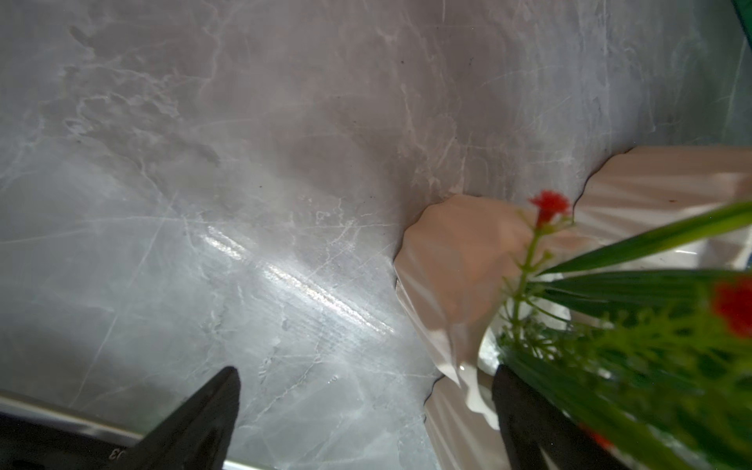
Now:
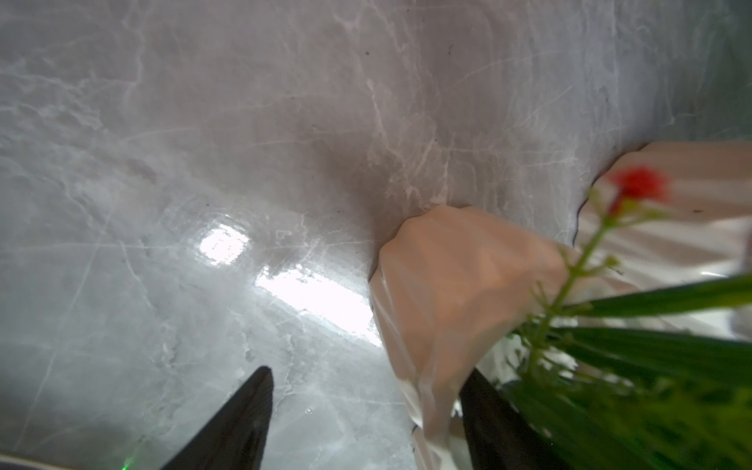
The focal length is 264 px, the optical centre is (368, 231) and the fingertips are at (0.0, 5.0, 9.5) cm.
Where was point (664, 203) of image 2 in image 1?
[645, 195]
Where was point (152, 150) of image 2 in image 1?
[218, 137]
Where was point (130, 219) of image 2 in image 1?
[194, 197]
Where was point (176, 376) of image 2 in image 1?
[219, 342]
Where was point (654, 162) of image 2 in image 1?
[638, 162]
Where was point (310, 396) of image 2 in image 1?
[336, 365]
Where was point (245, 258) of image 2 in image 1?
[288, 236]
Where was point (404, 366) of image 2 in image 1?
[437, 320]
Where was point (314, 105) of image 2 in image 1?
[356, 104]
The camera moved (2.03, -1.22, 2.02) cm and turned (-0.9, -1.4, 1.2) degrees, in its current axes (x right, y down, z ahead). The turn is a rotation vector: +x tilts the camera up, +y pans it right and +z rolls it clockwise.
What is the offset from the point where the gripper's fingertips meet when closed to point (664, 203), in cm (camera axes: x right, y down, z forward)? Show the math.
Match in image 1: (645, 195)
Lens distortion: small
With the camera's turn undone = (645, 195) rotated by (0.9, 1.4, -1.2) degrees = (659, 184)
Shift in y = 184 - 203 = -19 px
Pixels from centre = 184 - 231 = -47 px
Depth = (focal length * move down - pixels from centre * move ahead) / shift = (264 * (-1.22) - (-47) * 2.02) / (-19) = (-322.08 - (-94.94)) / (-19) = -227.14 / (-19) = 12.0 cm
Right of the camera = (x - centre x) * depth / focal length = (664 - 368) * 12.0 / 264 = 13.5 cm
Down from the camera = (y - centre y) * depth / focal length = (203 - 231) * 12.0 / 264 = -1.3 cm
Offset = (right, down, depth) - fingertips = (13.5, -1.3, 12.0) - (0.0, 5.0, 9.5) = (13.5, -6.3, 2.5) cm
Between the fingers? no
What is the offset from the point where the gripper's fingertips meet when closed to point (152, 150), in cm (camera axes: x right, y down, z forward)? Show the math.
Match in image 1: (218, 137)
Lens distortion: small
With the camera's turn undone = (218, 137) rotated by (0.9, 1.4, -1.2) degrees = (224, 137)
Shift in x = 224 - 152 = 72 px
Pixels from centre = 224 - 368 = -144 px
Depth = (focal length * move right - pixels from centre * move ahead) / shift = (264 * 2.03 - (-144) * 2.02) / 72 = (535.92 - (-290.88)) / 72 = 826.8 / 72 = 11.5 cm
Right of the camera ≈ -9.5 cm
Down from the camera ≈ -3.3 cm
Offset = (right, down, depth) - fingertips = (-9.5, -3.3, 11.5) - (0.0, 5.0, 9.5) = (-9.5, -8.3, 2.0) cm
Between the fingers? no
